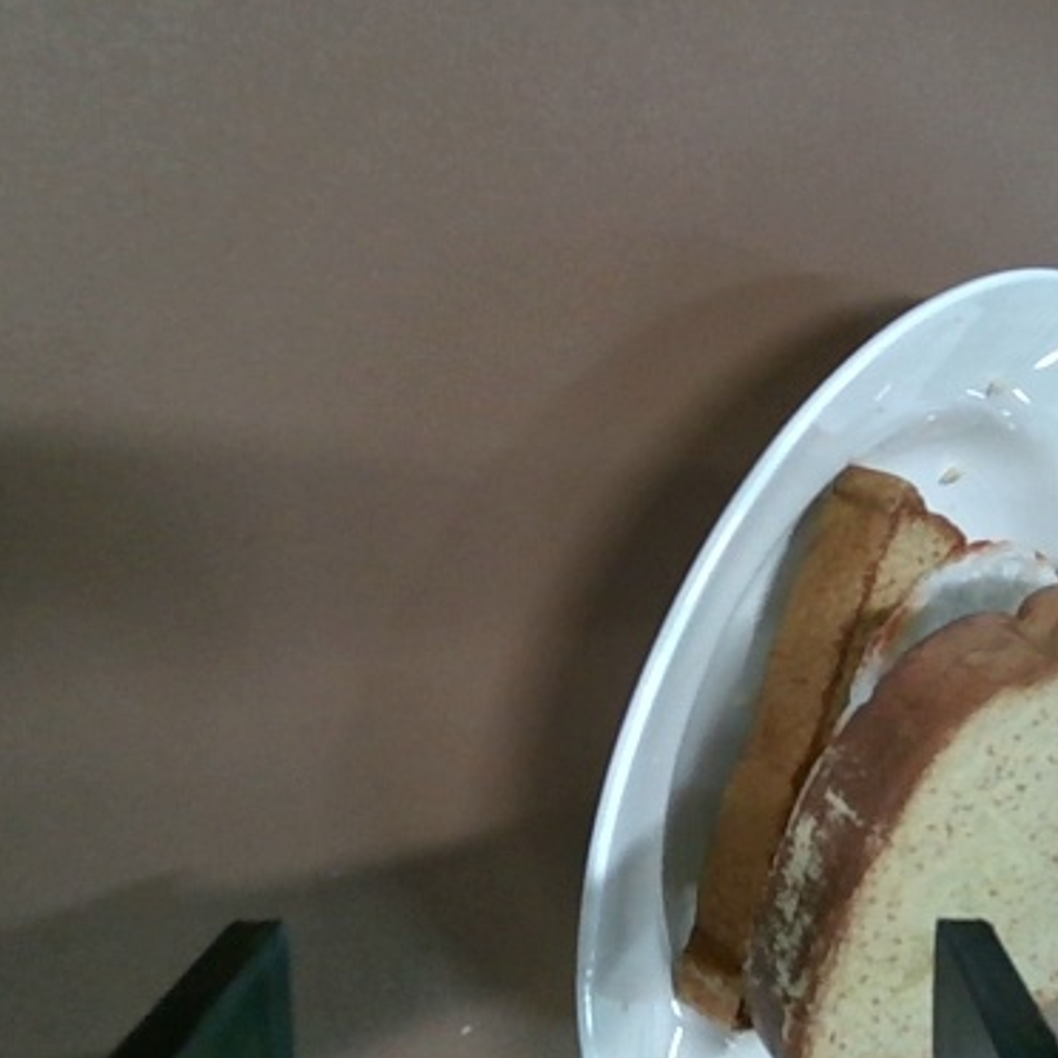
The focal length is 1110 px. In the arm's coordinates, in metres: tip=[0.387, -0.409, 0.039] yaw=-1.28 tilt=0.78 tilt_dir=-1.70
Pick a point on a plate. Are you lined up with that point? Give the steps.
Plate: at (1019, 393)
Spot straight below the gripper: (581, 917)
Offset right in the image ≈ 0.143 m
Offset up in the image ≈ 0.053 m
Image right, in the arm's axes = (cos(yaw), sin(yaw)) = (cos(-1.28), sin(-1.28)) = (0.287, -0.958)
Image up, in the arm's axes = (-sin(yaw), cos(yaw)) = (0.958, 0.287)
Move = offset right × image right + offset up × image up = 0.143 × (0.287, -0.958) + 0.053 × (0.958, 0.287) = (0.092, -0.122) m
Target = tip + move = (0.387, -0.409) + (0.092, -0.122) = (0.479, -0.531) m
Length of the move = √(0.092² + (-0.122)²) = 0.153 m
Lined up (within 0.02 m)? 0.153 ≥ 0.02, so no
